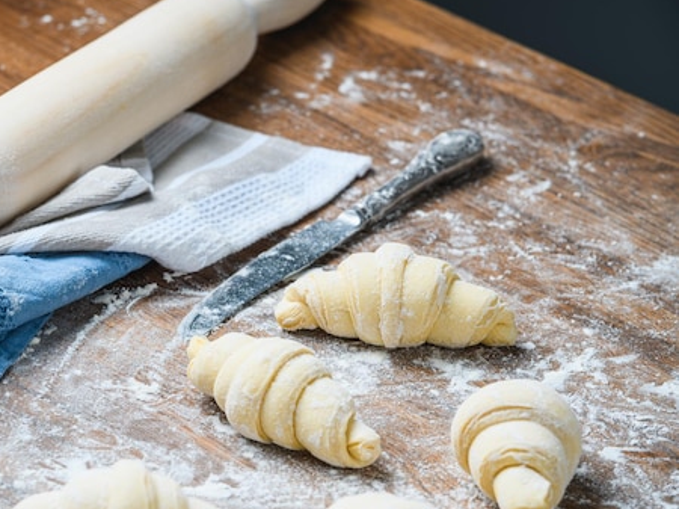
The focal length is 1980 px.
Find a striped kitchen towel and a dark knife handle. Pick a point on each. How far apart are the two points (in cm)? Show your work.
Striped kitchen towel: at (107, 203), depth ~ 104.3 cm
Dark knife handle: at (420, 174), depth ~ 108.2 cm
Offset across the image ~ 16.9 cm
Depth offset = 108.2 - 104.3 = 3.9 cm
Straight-line distance = sqrt(offset across the image**2 + depth offset**2) = sqrt(16.9**2 + 3.9**2) = 17.3 cm
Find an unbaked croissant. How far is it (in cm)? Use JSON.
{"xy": [396, 302], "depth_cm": 95.8}
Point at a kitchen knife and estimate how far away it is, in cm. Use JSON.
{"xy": [334, 231], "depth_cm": 104.1}
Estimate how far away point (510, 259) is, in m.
1.044
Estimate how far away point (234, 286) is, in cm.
100.2
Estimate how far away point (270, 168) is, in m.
1.107
